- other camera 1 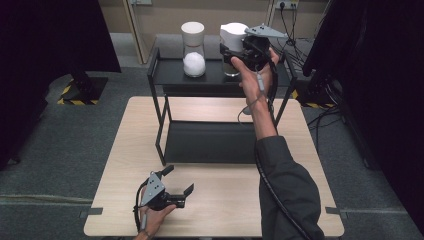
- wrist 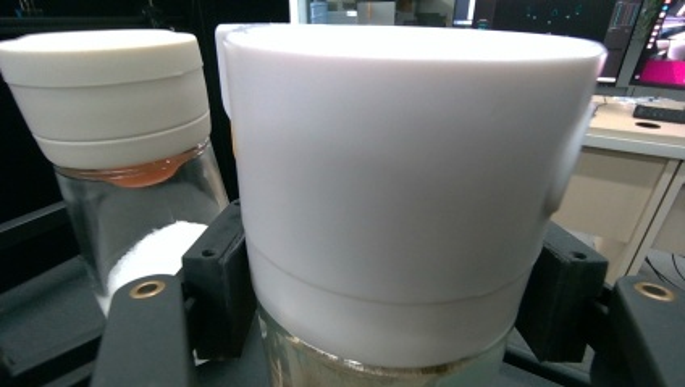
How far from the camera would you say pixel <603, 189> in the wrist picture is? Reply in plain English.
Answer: Seen from the camera, pixel <603, 189> in the wrist picture lies at a depth of 139 cm.
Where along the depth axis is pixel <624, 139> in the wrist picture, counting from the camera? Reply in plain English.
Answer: The distance between the lens and pixel <624, 139> in the wrist picture is 127 cm.
